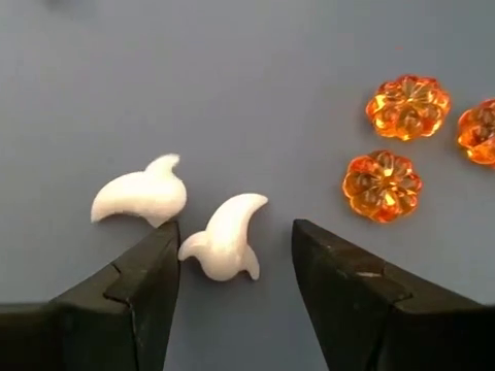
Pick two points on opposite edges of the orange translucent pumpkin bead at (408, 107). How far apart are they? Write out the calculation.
Physical size ≈ 2.2 cm
Edge pixels: (408, 75), (408, 139)
Size in the image = 139 − 75 = 64 px
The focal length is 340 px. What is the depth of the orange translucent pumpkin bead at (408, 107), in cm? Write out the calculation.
Depth = focal length × physical size ÷ size in the image = 340 × 2.2 ÷ 64 = 11.7 cm
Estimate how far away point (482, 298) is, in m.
0.104
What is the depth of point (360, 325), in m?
0.068
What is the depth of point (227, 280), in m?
0.106
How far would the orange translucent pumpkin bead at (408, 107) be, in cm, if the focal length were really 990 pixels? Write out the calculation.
Depth = focal length × physical size ÷ size in the image = 990 × 2.2 ÷ 64 = 34.0 cm
